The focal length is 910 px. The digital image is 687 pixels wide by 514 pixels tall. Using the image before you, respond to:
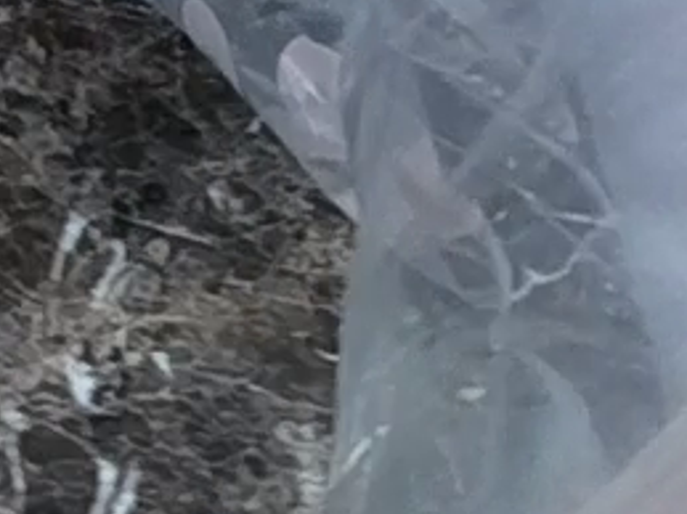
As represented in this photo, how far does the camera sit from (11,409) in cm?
23.8

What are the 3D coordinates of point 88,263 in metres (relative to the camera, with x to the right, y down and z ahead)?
(-0.076, 0.003, 0.268)

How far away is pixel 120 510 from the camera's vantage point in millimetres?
255

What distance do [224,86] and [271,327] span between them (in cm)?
9.0

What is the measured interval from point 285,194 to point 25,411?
0.136m

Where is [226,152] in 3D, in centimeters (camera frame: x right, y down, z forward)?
(-4.2, -3.7, 32.2)

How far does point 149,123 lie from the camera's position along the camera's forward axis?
0.977 feet

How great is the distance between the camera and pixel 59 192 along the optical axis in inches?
10.44

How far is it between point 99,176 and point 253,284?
6.7 cm

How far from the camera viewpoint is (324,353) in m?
0.333

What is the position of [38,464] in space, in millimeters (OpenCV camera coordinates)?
(-84, 59, 240)

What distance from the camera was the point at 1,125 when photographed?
0.838 feet

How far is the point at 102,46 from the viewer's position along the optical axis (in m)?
0.290

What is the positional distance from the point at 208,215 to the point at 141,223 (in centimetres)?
2.9

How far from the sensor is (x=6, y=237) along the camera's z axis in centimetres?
24.9

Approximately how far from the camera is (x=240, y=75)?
332 millimetres
